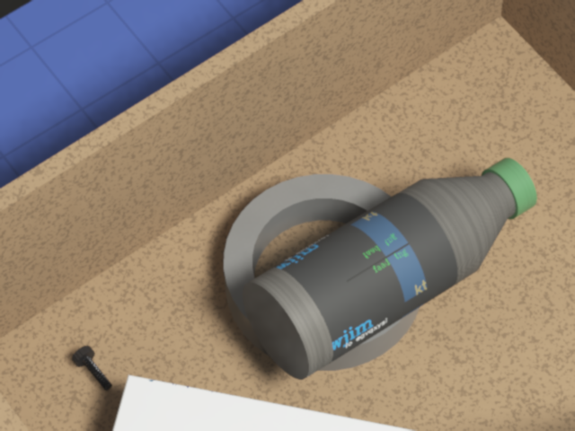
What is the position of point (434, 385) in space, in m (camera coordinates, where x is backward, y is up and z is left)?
(-1.196, -0.089, -0.077)

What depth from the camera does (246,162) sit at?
124.4 cm

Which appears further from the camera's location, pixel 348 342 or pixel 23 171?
pixel 23 171

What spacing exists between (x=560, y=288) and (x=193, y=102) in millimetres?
225

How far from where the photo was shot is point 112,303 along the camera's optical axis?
4.010ft

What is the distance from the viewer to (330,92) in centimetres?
124.7

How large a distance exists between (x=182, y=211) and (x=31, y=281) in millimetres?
98

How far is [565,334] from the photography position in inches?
47.63

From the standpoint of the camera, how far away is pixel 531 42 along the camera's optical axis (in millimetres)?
1298

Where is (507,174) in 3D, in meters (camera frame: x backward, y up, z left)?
(-1.187, 0.021, -0.114)

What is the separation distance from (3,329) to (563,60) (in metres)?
0.344

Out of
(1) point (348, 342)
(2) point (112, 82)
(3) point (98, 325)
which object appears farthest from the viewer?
(2) point (112, 82)

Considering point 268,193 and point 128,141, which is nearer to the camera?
point 128,141

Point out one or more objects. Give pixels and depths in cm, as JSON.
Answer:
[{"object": "bottle", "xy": [382, 266], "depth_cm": 113.9}]

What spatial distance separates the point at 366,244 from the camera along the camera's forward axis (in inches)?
44.99

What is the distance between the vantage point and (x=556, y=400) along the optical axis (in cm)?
119.1

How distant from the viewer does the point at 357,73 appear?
1.250 meters

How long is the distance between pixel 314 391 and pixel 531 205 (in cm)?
14.9
